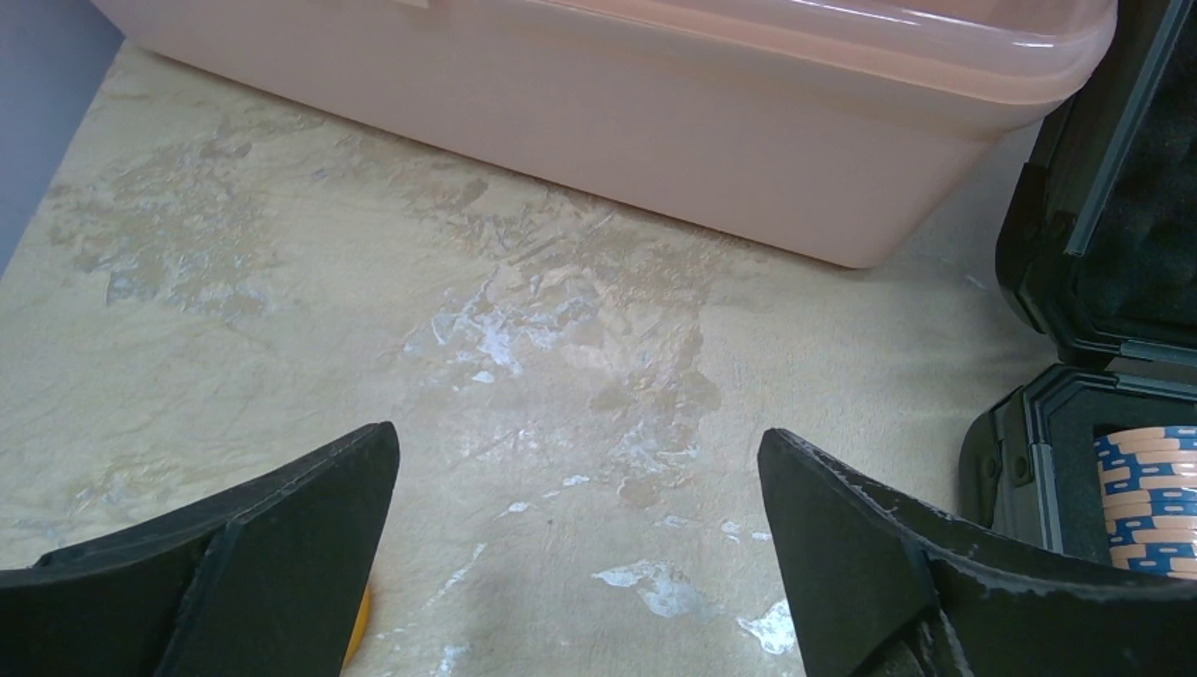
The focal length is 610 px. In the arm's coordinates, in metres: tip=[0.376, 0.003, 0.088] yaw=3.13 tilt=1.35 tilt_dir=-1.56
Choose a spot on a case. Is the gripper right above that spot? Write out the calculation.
Case: pixel (1098, 232)
Where the gripper would land: (594, 515)
Gap right in the image ~ 0.156 m
Gap up in the image ~ 0.067 m
Image right, in the arm's axes = (cos(yaw), sin(yaw)) = (cos(3.13), sin(3.13)) = (-1.000, 0.012)
Image up, in the arm's axes = (-sin(yaw), cos(yaw)) = (-0.012, -1.000)
Move = gap right * image right + gap up * image up = 0.156 * (-1.000, 0.012) + 0.067 * (-0.012, -1.000) = (-0.157, -0.065) m
New position = tip + move = (0.376, 0.003) + (-0.157, -0.065) = (0.219, -0.062) m
Distance to move = sqrt((-0.157)**2 + (-0.065)**2) = 0.170 m
Lined up (within 0.02 m)? 0.170 >= 0.02, so no
